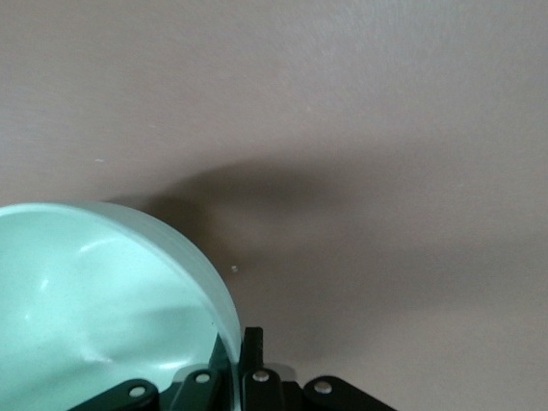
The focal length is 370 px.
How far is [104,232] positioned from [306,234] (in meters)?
0.09

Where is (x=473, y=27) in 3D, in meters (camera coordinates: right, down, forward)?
(0.079, -0.070, 0.149)

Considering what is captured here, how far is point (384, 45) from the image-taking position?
155 millimetres

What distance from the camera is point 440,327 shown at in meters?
0.19

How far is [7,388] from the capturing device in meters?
0.16

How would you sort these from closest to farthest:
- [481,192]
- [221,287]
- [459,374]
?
[221,287] → [481,192] → [459,374]

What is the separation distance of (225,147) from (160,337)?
9.9 cm

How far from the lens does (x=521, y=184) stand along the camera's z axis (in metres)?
0.16

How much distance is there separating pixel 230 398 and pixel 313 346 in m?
0.08

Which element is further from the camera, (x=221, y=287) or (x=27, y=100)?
(x=27, y=100)

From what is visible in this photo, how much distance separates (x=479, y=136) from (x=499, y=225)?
43 mm

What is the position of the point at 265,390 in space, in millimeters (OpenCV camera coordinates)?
(-3, 55, 108)

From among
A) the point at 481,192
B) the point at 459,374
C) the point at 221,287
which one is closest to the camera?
the point at 221,287

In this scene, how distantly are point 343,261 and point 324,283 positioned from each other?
0.02 meters

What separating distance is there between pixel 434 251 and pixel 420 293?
2.3 centimetres

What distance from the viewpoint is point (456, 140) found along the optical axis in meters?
0.16

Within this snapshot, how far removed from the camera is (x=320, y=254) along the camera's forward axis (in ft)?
0.60

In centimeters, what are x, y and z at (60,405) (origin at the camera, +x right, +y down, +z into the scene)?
(-9.9, 9.3, 16.6)

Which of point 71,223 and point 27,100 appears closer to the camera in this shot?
point 71,223

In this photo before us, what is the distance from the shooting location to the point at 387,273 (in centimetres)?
18.3

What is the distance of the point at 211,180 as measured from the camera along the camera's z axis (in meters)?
0.18

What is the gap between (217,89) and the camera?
16.8cm

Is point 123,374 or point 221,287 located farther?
point 123,374
